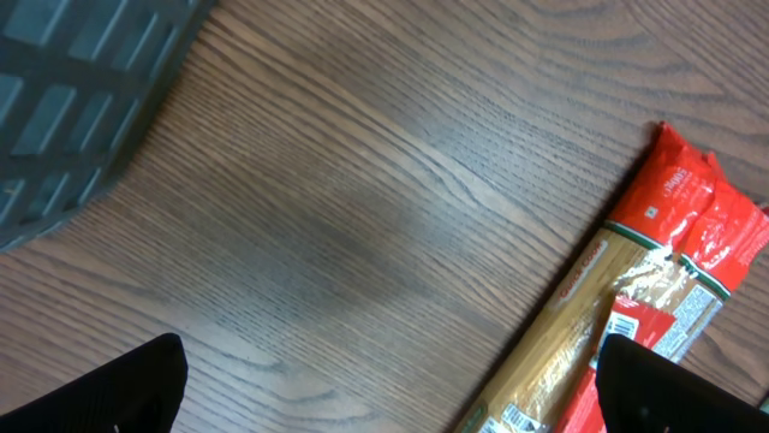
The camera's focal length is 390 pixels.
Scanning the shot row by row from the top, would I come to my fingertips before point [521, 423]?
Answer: Yes.
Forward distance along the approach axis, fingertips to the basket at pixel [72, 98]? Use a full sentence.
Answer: Depth-wise, along the approach, the basket at pixel [72, 98] lies in front of the fingers by 7.5 centimetres.
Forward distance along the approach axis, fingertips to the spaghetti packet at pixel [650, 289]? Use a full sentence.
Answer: Depth-wise, along the approach, the spaghetti packet at pixel [650, 289] lies in front of the fingers by 10.2 centimetres.
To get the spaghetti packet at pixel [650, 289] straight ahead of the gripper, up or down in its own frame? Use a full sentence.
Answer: For pointing at the spaghetti packet at pixel [650, 289], the required vertical shift in the tool frame is down.
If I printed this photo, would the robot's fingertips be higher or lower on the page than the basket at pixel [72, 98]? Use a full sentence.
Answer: In the photo, the robot's fingertips appear lower than the basket at pixel [72, 98].
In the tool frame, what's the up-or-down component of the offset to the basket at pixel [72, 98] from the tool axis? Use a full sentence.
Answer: According to the wrist camera, the basket at pixel [72, 98] sits relative to the claw's center line at 4.9 centimetres up.
